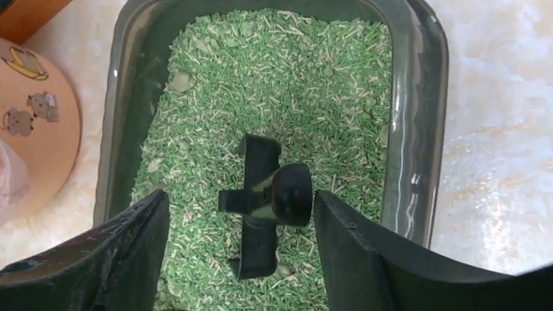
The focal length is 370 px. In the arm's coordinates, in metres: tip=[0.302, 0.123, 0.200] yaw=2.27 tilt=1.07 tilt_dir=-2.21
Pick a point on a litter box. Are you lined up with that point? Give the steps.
Litter box: at (414, 67)
Where the gripper would land if it went straight down: (328, 200)
Error right in the picture ≈ 0.070 m
Error up in the picture ≈ 0.072 m
Picture right, in the arm's axes = (cos(yaw), sin(yaw)) = (cos(2.27), sin(2.27)) = (-0.644, 0.765)
Picture up, in the arm's axes = (-sin(yaw), cos(yaw)) = (-0.765, -0.644)
Move = error right × picture right + error up × picture up = 0.070 × (-0.644, 0.765) + 0.072 × (-0.765, -0.644) = (-0.100, 0.007) m
Target = tip + move = (0.302, 0.123) + (-0.100, 0.007) = (0.202, 0.130) m
Distance to move = √((-0.100)² + 0.007²) = 0.100 m
Lined up (within 0.02 m)? 0.100 ≥ 0.02, so no
